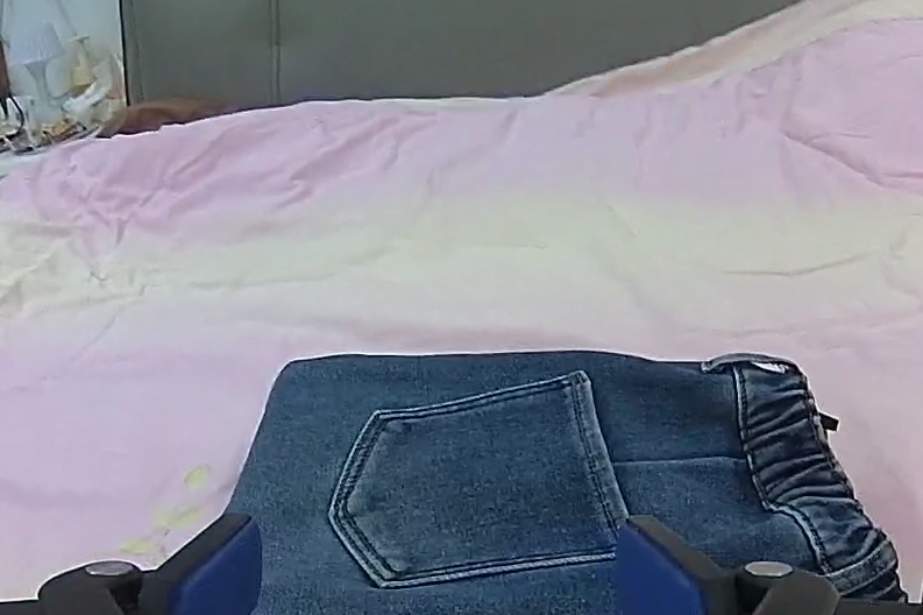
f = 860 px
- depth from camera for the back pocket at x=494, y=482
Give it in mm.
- 410 mm
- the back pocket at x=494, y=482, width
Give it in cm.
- 13.9 cm
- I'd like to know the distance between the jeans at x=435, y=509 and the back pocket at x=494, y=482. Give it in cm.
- 3.1 cm
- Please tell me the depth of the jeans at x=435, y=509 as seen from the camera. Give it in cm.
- 40.4 cm
